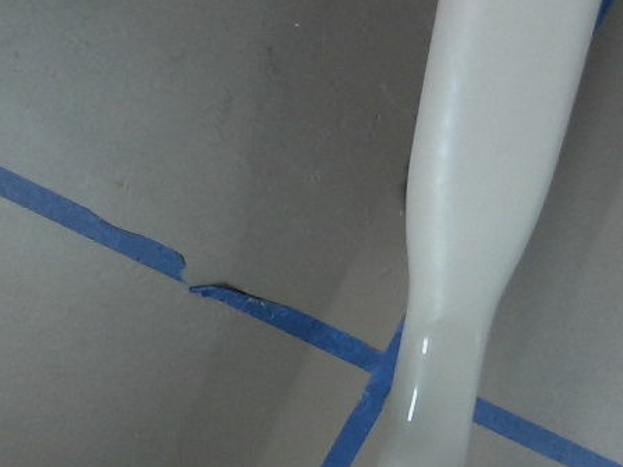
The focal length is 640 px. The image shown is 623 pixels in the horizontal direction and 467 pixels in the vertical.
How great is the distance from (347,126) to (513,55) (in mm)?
70

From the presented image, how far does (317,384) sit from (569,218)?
0.110 meters

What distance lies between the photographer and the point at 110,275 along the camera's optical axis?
0.792 ft

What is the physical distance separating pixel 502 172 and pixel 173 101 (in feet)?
0.379

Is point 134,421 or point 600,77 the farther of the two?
point 134,421

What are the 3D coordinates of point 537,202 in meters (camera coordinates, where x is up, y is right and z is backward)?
(0.008, 0.061, -0.170)

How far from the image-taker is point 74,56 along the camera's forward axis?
225mm

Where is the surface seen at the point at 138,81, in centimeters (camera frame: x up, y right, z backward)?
(5.1, -5.8, -22.4)

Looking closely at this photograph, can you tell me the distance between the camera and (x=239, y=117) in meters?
0.223

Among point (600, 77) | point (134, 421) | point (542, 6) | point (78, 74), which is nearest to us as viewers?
point (542, 6)

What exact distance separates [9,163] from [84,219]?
3.2 centimetres

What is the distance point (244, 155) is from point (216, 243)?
33 millimetres

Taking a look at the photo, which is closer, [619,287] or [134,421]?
[619,287]

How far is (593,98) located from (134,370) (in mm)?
191

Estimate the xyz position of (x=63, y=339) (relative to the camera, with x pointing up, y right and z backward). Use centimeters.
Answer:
(-4.0, -9.3, -25.0)

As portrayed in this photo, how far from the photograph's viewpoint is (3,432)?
26.2 centimetres

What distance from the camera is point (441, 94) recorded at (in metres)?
0.164

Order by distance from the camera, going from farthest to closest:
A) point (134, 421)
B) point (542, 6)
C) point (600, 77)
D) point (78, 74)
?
point (134, 421), point (78, 74), point (600, 77), point (542, 6)

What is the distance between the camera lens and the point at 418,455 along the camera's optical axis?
0.565 feet

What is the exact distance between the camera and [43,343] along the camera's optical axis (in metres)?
0.251

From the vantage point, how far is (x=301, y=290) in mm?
234

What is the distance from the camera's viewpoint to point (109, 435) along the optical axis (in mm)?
257
